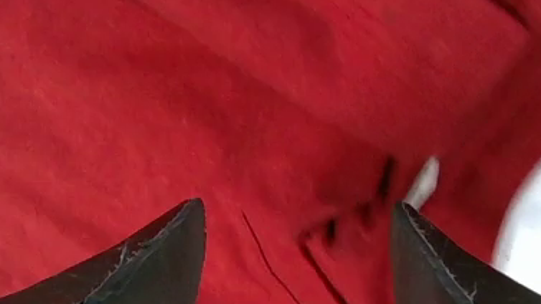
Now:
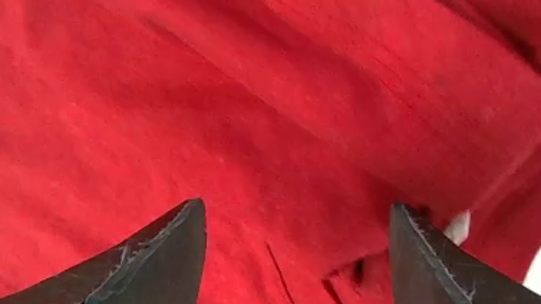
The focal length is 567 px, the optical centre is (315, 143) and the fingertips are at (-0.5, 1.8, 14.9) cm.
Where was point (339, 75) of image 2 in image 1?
[288, 19]
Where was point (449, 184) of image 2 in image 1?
[409, 127]
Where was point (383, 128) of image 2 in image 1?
[335, 71]
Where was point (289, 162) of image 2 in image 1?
[251, 120]
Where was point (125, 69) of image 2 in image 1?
[87, 35]
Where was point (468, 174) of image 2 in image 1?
[426, 114]
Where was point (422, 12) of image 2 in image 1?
out of view
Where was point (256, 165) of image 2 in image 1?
[220, 125]
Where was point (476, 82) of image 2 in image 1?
[427, 16]
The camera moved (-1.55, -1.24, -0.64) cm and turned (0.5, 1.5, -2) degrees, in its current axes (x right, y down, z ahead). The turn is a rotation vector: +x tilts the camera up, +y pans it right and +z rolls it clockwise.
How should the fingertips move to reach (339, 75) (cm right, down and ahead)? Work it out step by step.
Match in image 1: (288, 19)
Lens distortion: small
With the camera's turn undone = (288, 19) rotated by (-0.5, -1.5, 2) degrees = (277, 23)
Shift in x = 277 - 339 = -62 px
Pixels from centre = 277 - 315 = -38 px
Depth = (focal length * move right - pixels from centre * move ahead) / shift = (567 * (-1.55) - (-38) * (-0.64)) / (-62) = (-878.85 - 24.32) / (-62) = -903.17 / (-62) = 14.6 cm
Right of the camera = (x - centre x) * depth / focal length = (339 - 315) * 14.6 / 567 = 0.6 cm
Down from the camera = (y - centre y) * depth / focal length = (75 - 143) * 14.6 / 567 = -1.8 cm
From the fingertips = (right, down, depth) - fingertips = (0.6, -1.8, 14.6) - (-0.5, 1.8, 14.9) = (1.1, -3.6, -0.3) cm
Between the fingers? no
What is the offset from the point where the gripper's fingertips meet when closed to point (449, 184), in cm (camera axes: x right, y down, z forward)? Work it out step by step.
Match in image 1: (409, 127)
Lens distortion: small
With the camera's turn undone = (409, 127) rotated by (-0.5, -1.5, 2) degrees = (394, 135)
Shift in x = 394 - 449 = -55 px
Pixels from centre = 394 - 315 = 79 px
Depth = (focal length * move right - pixels from centre * move ahead) / shift = (567 * (-1.55) - 79 * (-0.64)) / (-55) = (-878.85 - (-50.56)) / (-55) = -828.29 / (-55) = 15.1 cm
Right of the camera = (x - centre x) * depth / focal length = (449 - 315) * 15.1 / 567 = 3.6 cm
Down from the camera = (y - centre y) * depth / focal length = (184 - 143) * 15.1 / 567 = 1.1 cm
From the fingertips = (right, down, depth) - fingertips = (3.6, 1.1, 15.1) - (-0.5, 1.8, 14.9) = (4.1, -0.7, 0.2) cm
Between the fingers? maybe
